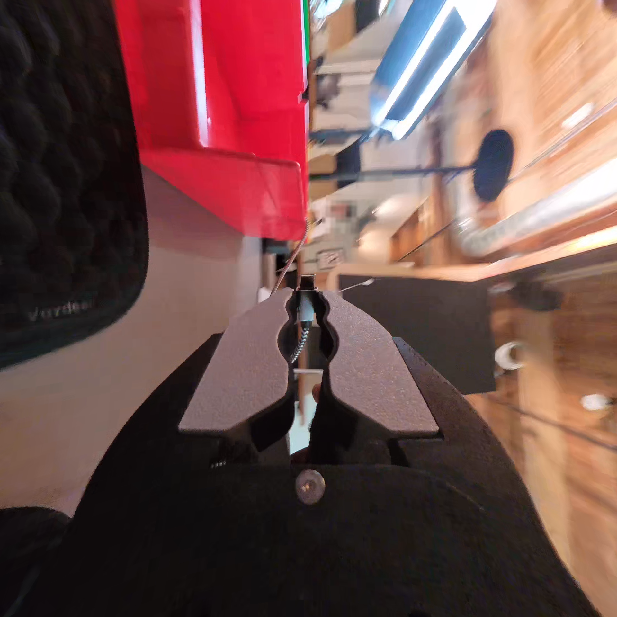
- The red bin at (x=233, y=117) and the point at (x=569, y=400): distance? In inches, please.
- ~151.1 in
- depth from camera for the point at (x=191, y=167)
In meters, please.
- ~0.158 m
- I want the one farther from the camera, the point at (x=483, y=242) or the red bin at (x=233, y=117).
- the point at (x=483, y=242)
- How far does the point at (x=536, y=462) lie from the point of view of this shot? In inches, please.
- ~110.2 in
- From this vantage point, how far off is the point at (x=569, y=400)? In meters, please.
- ~2.682 m
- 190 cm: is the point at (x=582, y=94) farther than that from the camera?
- yes
